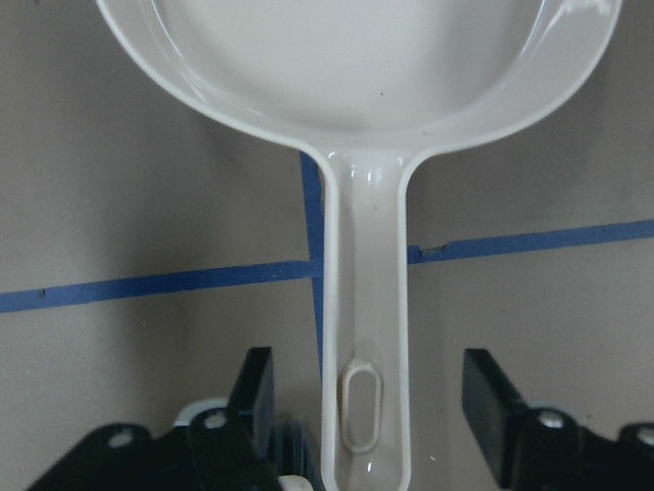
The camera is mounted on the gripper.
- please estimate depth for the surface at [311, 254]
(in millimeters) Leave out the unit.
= 239
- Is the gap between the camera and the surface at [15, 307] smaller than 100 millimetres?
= No.
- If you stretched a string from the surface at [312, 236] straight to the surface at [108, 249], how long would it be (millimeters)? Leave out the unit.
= 98
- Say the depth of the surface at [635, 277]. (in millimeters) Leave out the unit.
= 262
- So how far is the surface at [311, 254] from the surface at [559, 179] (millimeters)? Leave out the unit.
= 138
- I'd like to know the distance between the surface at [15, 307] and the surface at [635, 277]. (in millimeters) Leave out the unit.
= 322
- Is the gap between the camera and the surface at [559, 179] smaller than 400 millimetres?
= Yes.
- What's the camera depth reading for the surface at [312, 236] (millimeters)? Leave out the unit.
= 238
